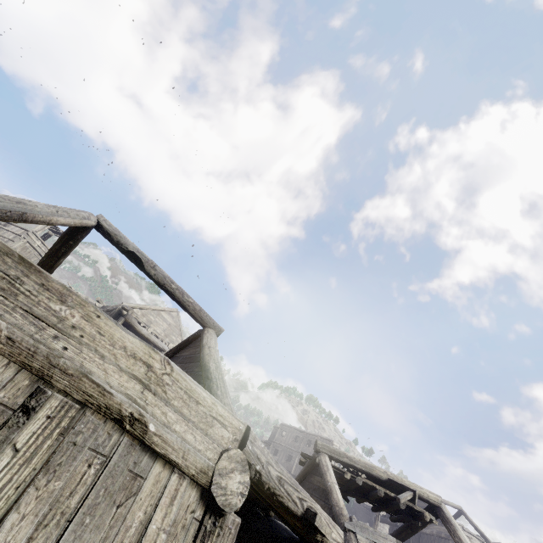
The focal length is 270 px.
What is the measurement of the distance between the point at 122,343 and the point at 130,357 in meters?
0.19

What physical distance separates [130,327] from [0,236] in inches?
513

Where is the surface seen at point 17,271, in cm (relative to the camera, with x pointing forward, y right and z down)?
(276, -259, 0)

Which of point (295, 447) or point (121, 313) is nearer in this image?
point (121, 313)

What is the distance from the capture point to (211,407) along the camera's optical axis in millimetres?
3547

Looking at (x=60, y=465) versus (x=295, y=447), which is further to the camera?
(x=295, y=447)

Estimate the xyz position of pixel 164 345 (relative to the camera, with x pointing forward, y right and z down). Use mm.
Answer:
(22734, -8987, 6216)

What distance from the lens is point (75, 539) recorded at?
2426mm

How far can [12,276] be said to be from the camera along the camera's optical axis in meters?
2.73

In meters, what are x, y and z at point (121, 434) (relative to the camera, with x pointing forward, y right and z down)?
(2.91, -1.61, 1.75)

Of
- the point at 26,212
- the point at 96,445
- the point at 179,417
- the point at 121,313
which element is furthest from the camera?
the point at 121,313

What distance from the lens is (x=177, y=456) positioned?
3072 millimetres

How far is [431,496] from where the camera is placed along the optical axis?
33.8ft

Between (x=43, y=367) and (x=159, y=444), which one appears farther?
(x=159, y=444)

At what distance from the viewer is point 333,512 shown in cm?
826

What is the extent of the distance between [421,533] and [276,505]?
37.3 metres

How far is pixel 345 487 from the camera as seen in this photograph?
1121 centimetres

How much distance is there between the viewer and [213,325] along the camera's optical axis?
28.4 feet

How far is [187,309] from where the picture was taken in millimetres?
8453

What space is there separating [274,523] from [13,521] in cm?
402

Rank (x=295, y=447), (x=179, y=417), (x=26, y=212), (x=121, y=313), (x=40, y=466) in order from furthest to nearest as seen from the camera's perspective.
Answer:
(x=295, y=447) > (x=121, y=313) > (x=26, y=212) > (x=179, y=417) > (x=40, y=466)

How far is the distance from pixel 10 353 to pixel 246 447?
9.16 ft

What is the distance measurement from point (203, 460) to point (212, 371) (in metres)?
2.25
